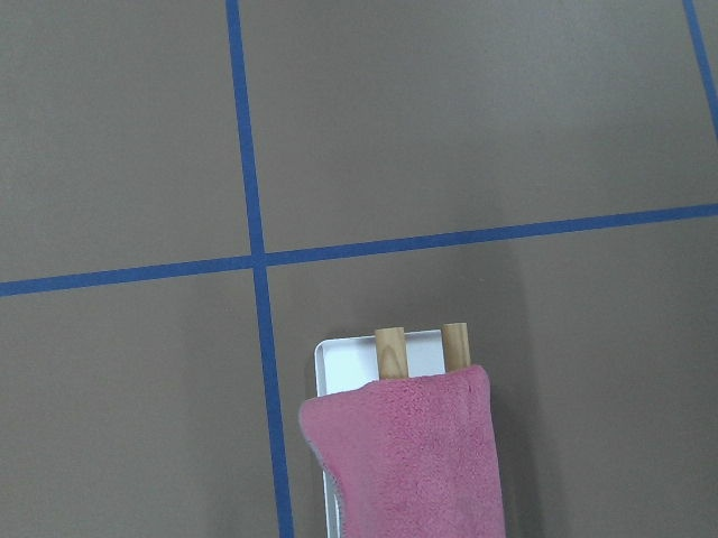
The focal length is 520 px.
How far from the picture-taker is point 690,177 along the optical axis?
437 millimetres

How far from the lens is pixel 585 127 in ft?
1.43

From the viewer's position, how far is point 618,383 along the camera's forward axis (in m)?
0.40

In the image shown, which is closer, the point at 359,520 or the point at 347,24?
the point at 359,520

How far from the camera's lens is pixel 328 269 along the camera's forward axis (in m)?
0.40

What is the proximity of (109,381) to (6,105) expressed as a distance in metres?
0.23

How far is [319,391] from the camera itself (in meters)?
0.38

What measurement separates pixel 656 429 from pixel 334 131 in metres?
0.34

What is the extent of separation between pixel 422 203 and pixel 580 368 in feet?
0.58

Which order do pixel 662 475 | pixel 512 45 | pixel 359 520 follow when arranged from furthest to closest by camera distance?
1. pixel 512 45
2. pixel 662 475
3. pixel 359 520

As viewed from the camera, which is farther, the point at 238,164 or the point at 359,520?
the point at 238,164

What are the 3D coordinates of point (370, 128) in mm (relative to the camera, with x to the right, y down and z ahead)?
(9, -116, 419)

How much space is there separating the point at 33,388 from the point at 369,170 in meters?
0.29

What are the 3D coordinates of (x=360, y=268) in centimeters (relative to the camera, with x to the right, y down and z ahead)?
(0.1, -0.3, 40.0)

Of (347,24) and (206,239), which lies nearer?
(206,239)

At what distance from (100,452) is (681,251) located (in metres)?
0.47

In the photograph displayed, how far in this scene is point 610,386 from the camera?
0.40m

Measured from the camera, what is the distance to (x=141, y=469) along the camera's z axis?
364mm

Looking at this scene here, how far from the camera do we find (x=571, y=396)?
0.40m

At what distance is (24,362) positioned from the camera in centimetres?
36.8

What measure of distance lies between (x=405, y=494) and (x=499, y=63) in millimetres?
355

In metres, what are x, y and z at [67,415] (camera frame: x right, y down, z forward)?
(-0.205, 0.101, 0.366)

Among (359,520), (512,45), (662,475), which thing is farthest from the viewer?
(512,45)
